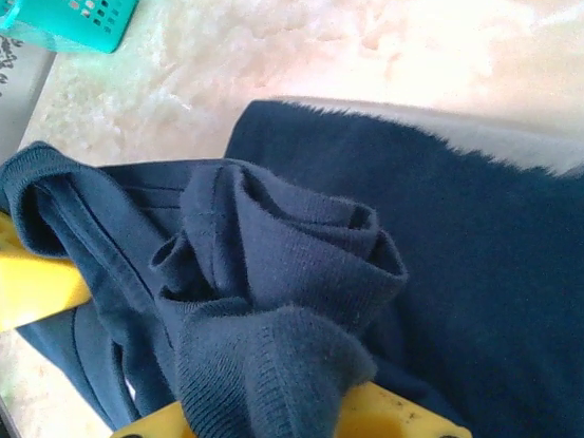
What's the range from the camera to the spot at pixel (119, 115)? 426 millimeters.
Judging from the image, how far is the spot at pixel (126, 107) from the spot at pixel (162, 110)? 72 millimeters.
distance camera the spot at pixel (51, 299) 166 millimeters.
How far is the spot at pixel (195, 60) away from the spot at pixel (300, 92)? 139 millimeters.
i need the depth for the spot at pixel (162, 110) 374 millimeters.
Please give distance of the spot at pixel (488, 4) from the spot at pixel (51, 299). 241 millimeters.
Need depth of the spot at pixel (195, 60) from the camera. 362 millimeters.
